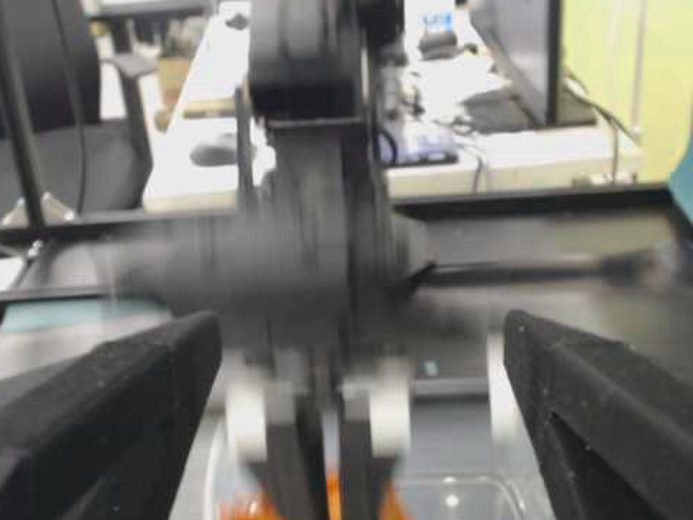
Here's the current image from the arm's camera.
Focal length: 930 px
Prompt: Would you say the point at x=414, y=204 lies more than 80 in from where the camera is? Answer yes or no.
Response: No

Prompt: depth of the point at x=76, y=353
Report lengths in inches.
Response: Roughly 30.3 in from the viewpoint.

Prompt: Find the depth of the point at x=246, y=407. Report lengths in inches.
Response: Somewhere near 11.4 in.

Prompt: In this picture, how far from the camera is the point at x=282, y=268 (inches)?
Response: Close to 12.0 in.

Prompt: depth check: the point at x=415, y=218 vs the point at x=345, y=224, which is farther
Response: Probably the point at x=415, y=218.

